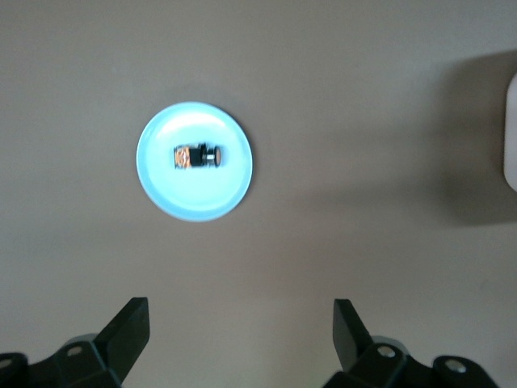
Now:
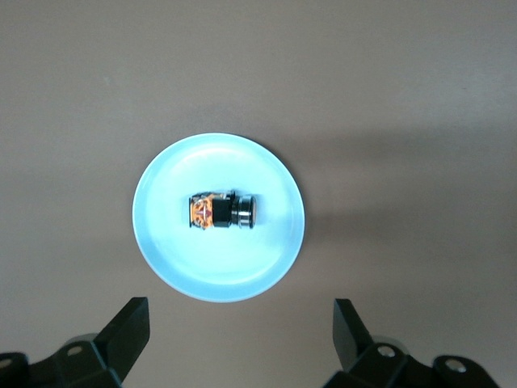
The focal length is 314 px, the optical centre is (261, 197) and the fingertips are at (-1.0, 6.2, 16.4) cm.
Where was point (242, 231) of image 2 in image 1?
[211, 170]
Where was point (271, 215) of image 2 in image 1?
[230, 159]
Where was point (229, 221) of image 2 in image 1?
[201, 162]
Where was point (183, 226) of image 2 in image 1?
[171, 169]
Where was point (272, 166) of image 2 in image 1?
[230, 124]
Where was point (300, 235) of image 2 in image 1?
[250, 172]
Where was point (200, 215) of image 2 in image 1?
[182, 159]
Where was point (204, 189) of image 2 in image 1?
[184, 142]
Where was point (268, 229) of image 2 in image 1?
[228, 169]
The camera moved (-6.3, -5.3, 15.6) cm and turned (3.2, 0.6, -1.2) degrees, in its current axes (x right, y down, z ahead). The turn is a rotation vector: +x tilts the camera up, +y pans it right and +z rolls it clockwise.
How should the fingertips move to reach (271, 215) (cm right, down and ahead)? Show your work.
Same point in image 1: (230, 159)
Lens distortion: small
Corrected for the turn = (230, 159) rotated by (-3.2, -0.6, 1.2) degrees = (227, 176)
Shift in x = 227 - 271 = -44 px
Pixels from centre = 227 - 261 = -34 px
Depth = (focal length · move right - pixels from centre · move ahead) / shift = (314 · (-6.3) - (-34) · 15.6) / (-44) = (-1978.2 - (-530.4)) / (-44) = -1447.8 / (-44) = 32.9 cm
Right of the camera = (x - centre x) · depth / focal length = (271 - 261) · 32.9 / 314 = 1.0 cm
Down from the camera = (y - centre y) · depth / focal length = (215 - 197) · 32.9 / 314 = 1.9 cm
From the fingertips = (right, down, depth) - fingertips = (1.0, 1.9, 32.9) - (-1.0, 6.2, 16.4) = (2.0, -4.3, 16.5) cm
Would the fingertips close on that exact spot? no
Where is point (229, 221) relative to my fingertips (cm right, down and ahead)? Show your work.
Same point in image 1: (201, 162)
Lens distortion: small
Corrected for the turn = (201, 162) rotated by (-3.2, -0.6, 1.2) degrees = (198, 178)
Shift in y = 178 - 221 = -43 px
Pixels from centre = 178 - 197 = -19 px
Depth = (focal length · move down - pixels from centre · move ahead) / shift = (314 · (-5.3) - (-19) · 15.6) / (-43) = (-1664.2 - (-296.4)) / (-43) = -1367.8 / (-43) = 31.8 cm
Right of the camera = (x - centre x) · depth / focal length = (229 - 261) · 31.8 / 314 = -3.2 cm
Down from the camera = (y - centre y) · depth / focal length = (221 - 197) · 31.8 / 314 = 2.4 cm
From the fingertips = (right, down, depth) - fingertips = (-3.2, 2.4, 31.8) - (-1.0, 6.2, 16.4) = (-2.2, -3.8, 15.4) cm
Would the fingertips close on that exact spot? no
